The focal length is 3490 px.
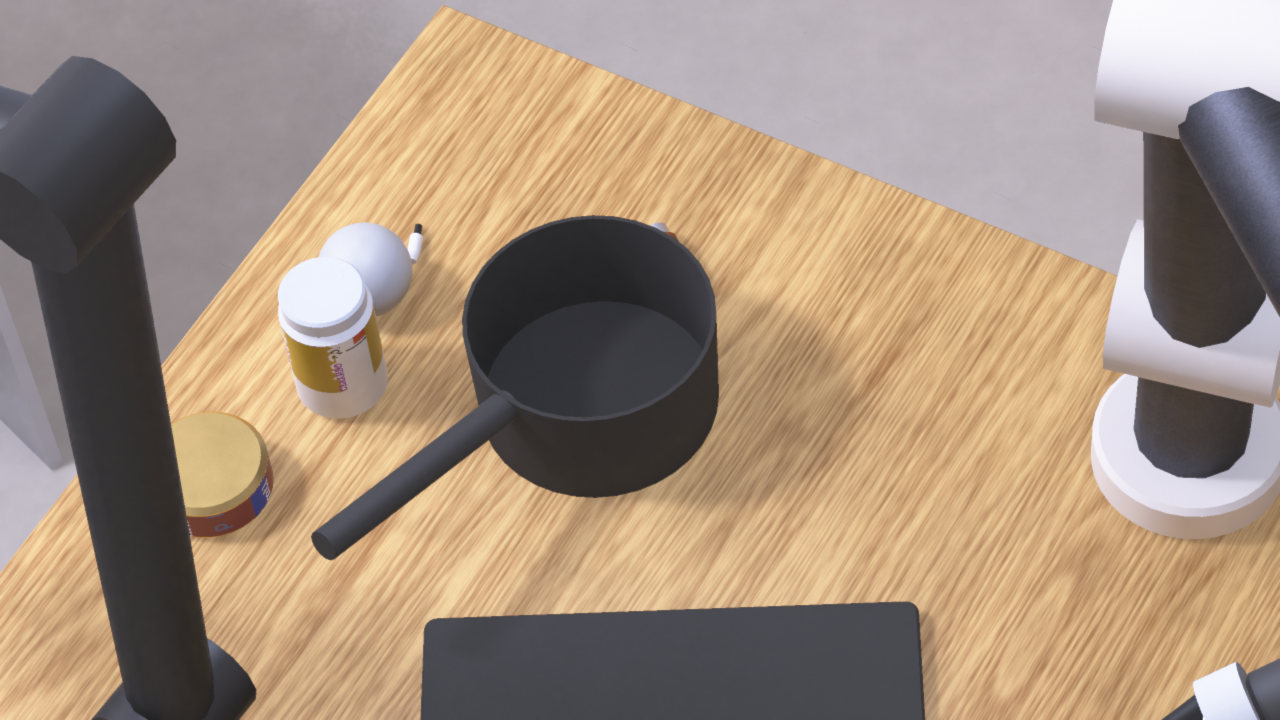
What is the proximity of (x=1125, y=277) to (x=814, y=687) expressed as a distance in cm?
33.2

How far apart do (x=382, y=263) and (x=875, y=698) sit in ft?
1.529

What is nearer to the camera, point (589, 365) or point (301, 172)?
point (589, 365)

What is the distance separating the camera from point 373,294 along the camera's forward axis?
241.2cm

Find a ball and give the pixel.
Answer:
(374,261)

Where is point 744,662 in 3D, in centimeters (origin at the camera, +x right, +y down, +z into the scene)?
(6.8, 19.6, 226.0)

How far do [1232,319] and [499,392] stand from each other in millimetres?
485

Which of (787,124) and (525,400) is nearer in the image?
(525,400)

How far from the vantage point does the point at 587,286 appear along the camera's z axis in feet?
7.981

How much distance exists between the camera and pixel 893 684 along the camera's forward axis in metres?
2.243

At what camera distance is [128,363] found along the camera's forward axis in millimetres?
1710

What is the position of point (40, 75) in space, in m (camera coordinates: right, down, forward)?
(-0.637, -0.302, 3.712)

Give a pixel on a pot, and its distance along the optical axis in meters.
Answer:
[573, 369], 2.414 meters

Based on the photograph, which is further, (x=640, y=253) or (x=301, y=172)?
(x=301, y=172)

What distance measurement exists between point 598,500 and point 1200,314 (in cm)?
45.4

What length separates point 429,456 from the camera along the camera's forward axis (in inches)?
88.72

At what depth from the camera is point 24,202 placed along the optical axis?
5.151 feet

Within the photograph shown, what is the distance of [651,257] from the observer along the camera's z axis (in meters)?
2.391

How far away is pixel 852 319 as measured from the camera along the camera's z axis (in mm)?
2429
